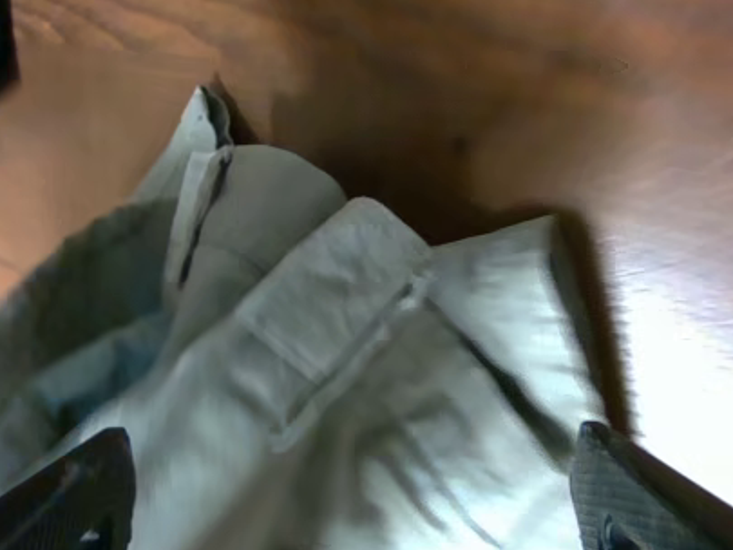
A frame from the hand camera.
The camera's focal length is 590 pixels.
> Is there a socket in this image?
nope
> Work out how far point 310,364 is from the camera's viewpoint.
6.5 in
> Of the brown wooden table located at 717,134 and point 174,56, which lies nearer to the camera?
the brown wooden table located at 717,134
